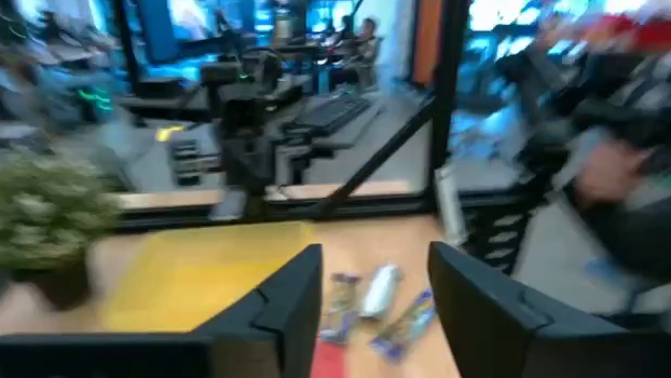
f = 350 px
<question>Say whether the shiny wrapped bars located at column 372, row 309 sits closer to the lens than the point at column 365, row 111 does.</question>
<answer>Yes.</answer>
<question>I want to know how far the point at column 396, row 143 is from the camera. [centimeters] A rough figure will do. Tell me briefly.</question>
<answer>From the viewpoint of this photo, the point at column 396, row 143 is 66 centimeters away.</answer>
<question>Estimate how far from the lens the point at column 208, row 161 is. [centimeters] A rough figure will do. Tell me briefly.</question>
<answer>Measured from the camera, the point at column 208, row 161 is 43 centimeters away.</answer>
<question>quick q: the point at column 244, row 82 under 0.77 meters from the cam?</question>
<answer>Yes.</answer>
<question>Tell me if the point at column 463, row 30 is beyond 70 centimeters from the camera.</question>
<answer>No.</answer>
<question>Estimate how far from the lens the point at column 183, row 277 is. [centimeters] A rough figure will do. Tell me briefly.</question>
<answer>The point at column 183, row 277 sits 53 centimeters from the camera.</answer>
